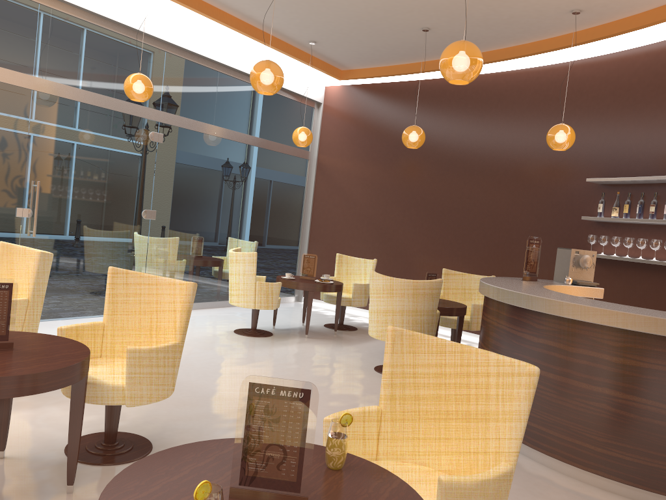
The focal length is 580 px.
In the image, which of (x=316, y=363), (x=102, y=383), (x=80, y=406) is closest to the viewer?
(x=80, y=406)

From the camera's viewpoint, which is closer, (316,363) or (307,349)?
(316,363)

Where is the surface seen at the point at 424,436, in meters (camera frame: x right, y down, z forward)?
(0.39, 0.79, 2.44)

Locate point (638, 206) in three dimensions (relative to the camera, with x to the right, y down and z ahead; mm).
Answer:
(3299, -474, 6231)

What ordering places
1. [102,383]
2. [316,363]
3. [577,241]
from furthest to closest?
[577,241] → [316,363] → [102,383]

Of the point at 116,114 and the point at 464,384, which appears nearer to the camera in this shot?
the point at 464,384

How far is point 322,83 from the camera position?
9.98 m

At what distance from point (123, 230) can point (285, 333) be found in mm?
2389

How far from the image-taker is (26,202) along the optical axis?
617 cm

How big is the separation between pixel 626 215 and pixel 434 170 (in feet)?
9.95

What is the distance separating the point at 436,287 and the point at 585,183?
9.22 ft

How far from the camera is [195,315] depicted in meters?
7.85

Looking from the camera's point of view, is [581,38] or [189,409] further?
[581,38]

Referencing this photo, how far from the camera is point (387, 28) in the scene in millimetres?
7403

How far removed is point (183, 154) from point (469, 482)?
6.78 meters

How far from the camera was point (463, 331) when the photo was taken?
8432 millimetres

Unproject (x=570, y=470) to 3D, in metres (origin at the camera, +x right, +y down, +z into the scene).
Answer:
(1.50, 1.39, 3.65)

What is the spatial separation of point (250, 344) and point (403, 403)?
4166 millimetres

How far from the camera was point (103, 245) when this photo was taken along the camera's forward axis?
6.98 metres

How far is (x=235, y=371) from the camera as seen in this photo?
5268mm

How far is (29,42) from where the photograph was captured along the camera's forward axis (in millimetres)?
6013

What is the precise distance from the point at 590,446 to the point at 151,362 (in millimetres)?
2662

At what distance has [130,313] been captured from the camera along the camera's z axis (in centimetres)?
363
